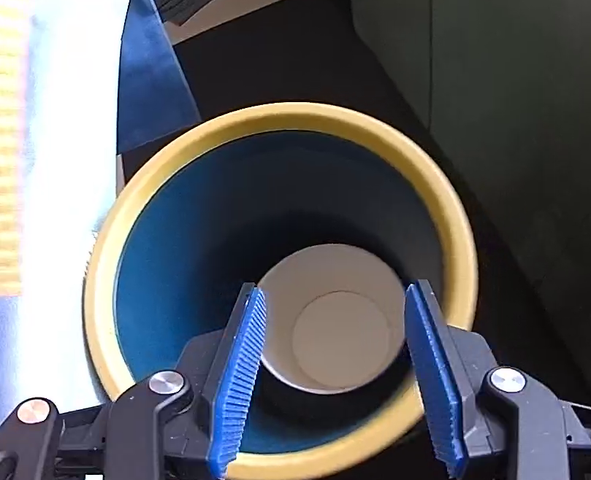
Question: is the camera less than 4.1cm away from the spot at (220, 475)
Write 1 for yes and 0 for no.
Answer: 0

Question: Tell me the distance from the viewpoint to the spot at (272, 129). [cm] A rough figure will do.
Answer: 30cm

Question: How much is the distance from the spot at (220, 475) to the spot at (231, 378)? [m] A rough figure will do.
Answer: 0.02m

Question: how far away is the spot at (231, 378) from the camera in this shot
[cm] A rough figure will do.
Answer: 9cm

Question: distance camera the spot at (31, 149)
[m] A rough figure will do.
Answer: 0.26m

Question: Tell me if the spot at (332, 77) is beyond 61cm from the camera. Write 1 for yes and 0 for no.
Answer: 1

